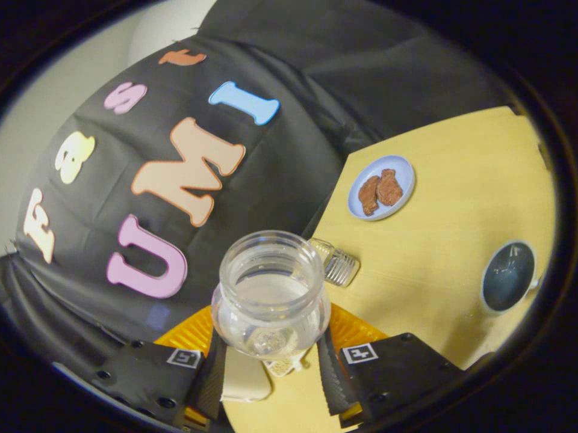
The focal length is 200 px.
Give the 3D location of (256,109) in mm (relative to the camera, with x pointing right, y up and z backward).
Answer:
(-122, 506, -694)

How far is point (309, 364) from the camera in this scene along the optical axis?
27.4 cm

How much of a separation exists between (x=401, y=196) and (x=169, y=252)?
677 millimetres

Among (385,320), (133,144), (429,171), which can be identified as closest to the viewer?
(385,320)

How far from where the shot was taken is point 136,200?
0.52 m

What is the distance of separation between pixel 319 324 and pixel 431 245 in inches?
10.82

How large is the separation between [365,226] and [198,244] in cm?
50.3

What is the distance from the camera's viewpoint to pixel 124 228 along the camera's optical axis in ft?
1.62

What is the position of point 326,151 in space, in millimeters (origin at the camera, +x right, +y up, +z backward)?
(156, 308, -766)

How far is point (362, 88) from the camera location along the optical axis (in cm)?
69.8

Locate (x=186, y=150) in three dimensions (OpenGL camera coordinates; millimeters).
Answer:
(-349, 271, -587)

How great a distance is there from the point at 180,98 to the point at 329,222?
798 millimetres

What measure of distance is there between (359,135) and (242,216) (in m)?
0.69

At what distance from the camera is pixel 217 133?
63.2 cm

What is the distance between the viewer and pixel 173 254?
0.56 metres

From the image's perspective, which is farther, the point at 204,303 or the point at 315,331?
the point at 204,303

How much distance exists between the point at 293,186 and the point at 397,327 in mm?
613

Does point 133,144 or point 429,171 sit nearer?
point 429,171

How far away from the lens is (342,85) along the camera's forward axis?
0.74 metres

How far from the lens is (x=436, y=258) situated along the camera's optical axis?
0.24 metres

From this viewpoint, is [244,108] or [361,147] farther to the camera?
[361,147]

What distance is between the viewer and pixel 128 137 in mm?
498

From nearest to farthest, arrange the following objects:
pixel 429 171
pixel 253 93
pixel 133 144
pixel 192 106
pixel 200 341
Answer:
pixel 200 341 < pixel 429 171 < pixel 133 144 < pixel 192 106 < pixel 253 93
